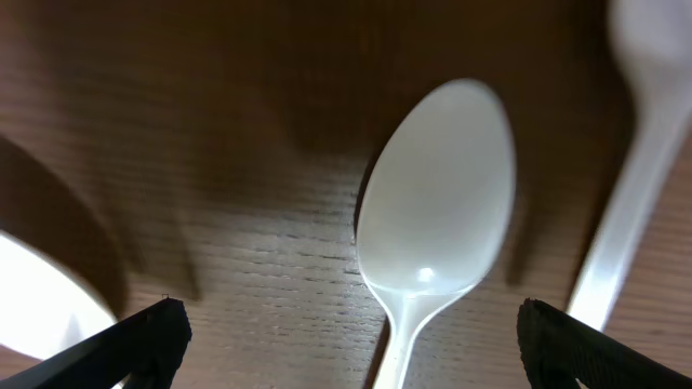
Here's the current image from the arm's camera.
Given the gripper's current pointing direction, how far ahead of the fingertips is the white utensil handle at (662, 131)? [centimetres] 0.9 cm
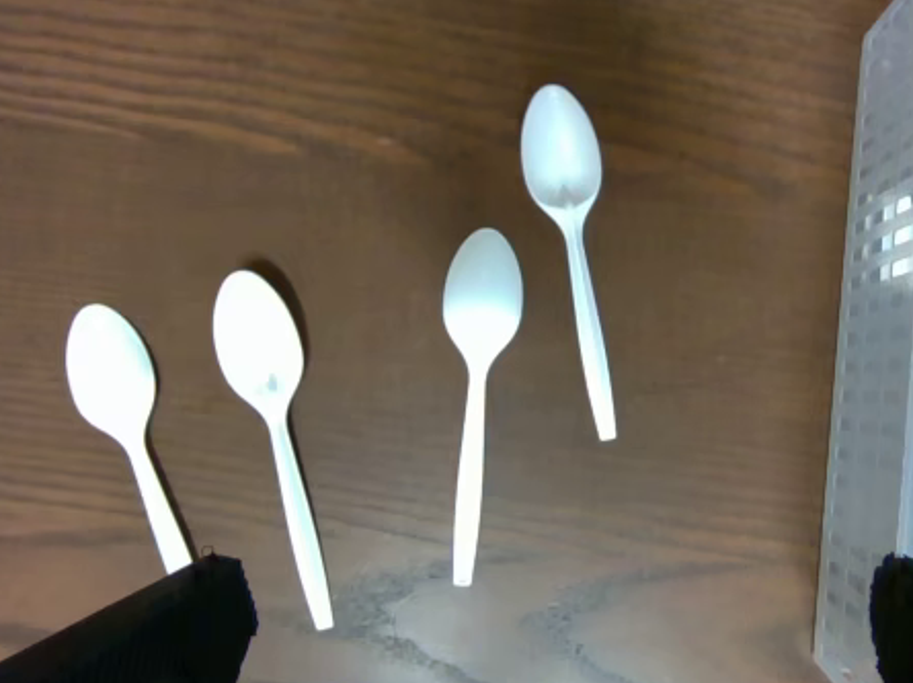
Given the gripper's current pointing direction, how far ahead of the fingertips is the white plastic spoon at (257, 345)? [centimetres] 20.6 cm
